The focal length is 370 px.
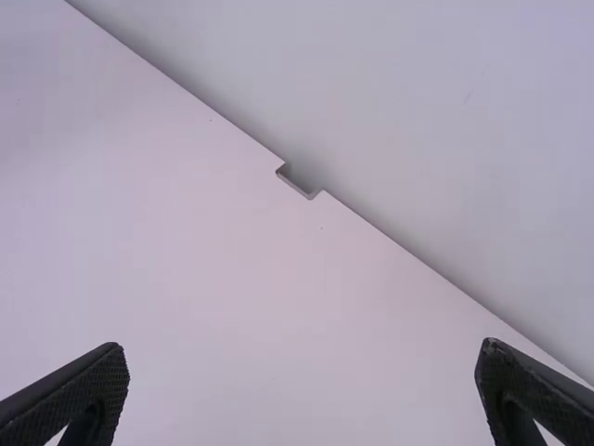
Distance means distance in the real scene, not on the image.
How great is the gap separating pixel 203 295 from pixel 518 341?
38.6 centimetres

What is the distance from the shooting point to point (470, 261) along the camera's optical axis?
0.458 meters

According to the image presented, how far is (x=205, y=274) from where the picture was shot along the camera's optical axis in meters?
0.387

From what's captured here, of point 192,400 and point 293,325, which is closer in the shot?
point 192,400

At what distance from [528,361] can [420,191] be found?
0.385 m

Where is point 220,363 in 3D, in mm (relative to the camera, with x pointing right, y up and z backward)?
(-73, -128, -340)

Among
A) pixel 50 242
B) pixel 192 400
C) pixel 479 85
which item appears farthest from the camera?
pixel 50 242

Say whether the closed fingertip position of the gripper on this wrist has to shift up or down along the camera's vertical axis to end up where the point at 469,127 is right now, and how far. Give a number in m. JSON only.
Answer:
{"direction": "up", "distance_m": 0.135}

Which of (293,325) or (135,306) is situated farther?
(293,325)

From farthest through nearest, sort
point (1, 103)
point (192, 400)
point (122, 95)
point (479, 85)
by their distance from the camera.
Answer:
point (122, 95) → point (1, 103) → point (479, 85) → point (192, 400)

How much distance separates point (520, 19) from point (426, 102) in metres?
0.104

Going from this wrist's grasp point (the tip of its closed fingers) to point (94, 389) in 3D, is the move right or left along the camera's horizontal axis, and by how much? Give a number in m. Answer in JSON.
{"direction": "left", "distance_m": 0.047}

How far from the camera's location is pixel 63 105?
46.2cm

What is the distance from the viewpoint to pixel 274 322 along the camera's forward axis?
14.86 inches

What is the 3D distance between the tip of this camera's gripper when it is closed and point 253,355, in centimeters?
27.6

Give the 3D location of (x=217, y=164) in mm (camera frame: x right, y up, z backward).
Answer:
(-106, 82, -478)

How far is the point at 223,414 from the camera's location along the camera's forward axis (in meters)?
0.317

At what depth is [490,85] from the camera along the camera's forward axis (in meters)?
0.333

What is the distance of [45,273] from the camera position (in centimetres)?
34.2

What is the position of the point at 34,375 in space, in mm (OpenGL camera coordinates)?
(-216, -122, -295)

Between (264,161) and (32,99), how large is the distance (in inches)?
11.83

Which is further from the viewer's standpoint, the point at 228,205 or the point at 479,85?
the point at 228,205

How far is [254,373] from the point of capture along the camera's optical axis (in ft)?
1.129

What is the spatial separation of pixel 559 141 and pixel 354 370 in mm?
290

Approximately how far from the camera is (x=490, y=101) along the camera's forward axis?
340 millimetres

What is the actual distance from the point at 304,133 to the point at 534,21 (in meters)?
0.275

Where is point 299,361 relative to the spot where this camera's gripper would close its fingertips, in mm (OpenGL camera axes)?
(0, -99, -266)
